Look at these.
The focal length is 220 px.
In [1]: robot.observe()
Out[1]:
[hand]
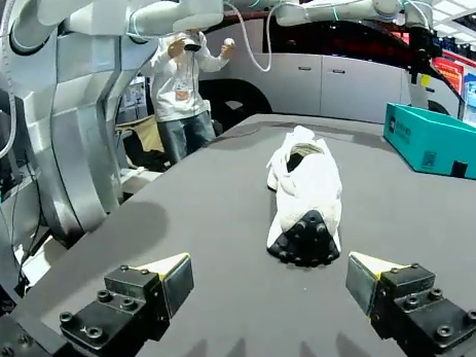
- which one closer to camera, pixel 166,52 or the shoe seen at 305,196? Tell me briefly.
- Going with the shoe seen at 305,196.
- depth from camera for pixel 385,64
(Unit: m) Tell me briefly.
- Estimated at 1.938 m.
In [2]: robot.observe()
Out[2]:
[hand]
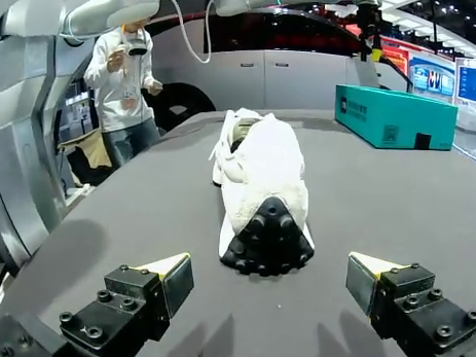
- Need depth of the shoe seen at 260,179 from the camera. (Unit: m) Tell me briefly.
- Looks like 0.153 m.
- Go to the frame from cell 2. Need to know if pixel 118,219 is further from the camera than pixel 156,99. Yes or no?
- No
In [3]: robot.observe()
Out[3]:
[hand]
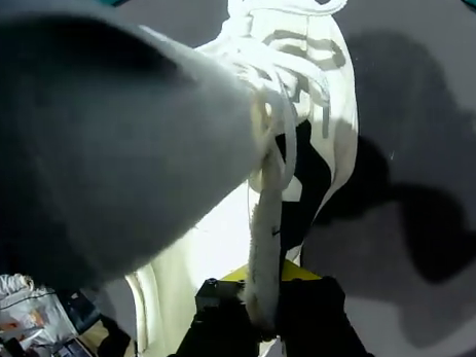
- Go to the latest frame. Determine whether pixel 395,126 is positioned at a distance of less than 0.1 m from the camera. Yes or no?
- No
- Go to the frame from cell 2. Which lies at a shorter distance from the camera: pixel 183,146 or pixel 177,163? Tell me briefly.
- Pixel 177,163 sits closer.
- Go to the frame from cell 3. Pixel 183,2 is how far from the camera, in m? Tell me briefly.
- Maybe 0.190 m.
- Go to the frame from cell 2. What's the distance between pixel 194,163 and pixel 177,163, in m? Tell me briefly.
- I get 0.042 m.
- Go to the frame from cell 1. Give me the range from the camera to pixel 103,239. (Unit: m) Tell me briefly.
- Approximately 0.294 m.
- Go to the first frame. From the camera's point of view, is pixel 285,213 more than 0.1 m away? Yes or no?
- Yes
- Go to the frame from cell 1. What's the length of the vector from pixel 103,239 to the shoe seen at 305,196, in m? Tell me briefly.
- I get 0.310 m.
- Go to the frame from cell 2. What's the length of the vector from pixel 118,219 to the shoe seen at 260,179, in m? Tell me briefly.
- Approximately 0.236 m.
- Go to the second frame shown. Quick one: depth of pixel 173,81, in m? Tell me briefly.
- 2.523 m from the camera.
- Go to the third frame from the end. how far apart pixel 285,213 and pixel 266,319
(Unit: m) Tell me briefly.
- approx 0.112 m
